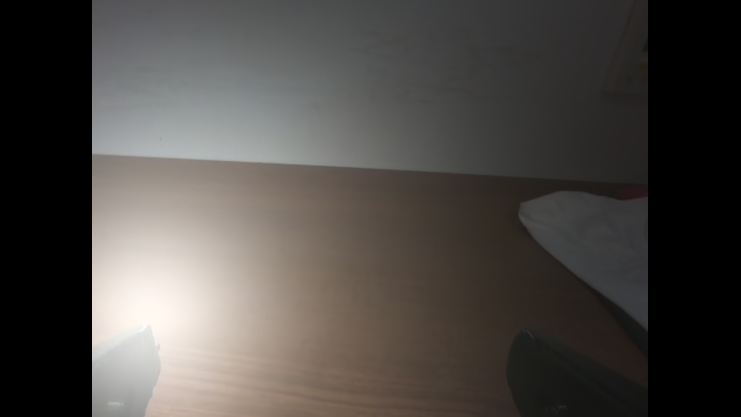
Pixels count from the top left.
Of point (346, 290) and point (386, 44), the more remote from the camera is point (386, 44).
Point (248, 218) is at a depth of 18.4 inches.
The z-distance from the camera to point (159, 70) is 21.6 inches.
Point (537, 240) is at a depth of 18.3 inches.
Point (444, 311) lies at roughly 13.9 inches from the camera.
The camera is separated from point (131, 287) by 13.4 inches.
